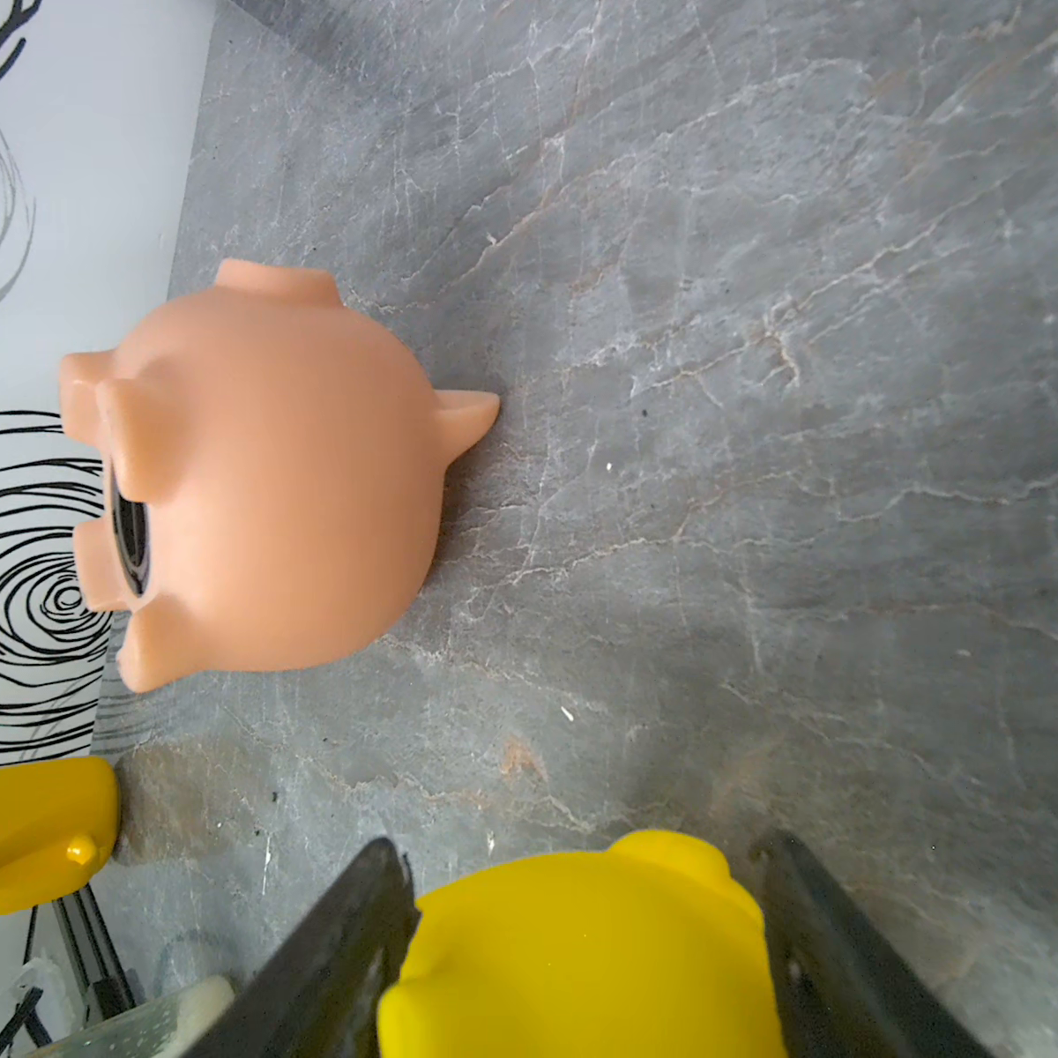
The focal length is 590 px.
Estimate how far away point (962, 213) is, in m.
0.127
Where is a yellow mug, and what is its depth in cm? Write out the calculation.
Pixel: (15, 831)
Edge pixels: (1, 767), (18, 910)
Span in the image = √((18 - 1)² + (910 - 767)²) = 144 px
True span ≈ 8.6 cm
Depth = focal length · true span / span in the image = 590 · 8.6 / 144 = 35.2 cm
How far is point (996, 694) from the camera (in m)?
0.115
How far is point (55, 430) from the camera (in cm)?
50.7
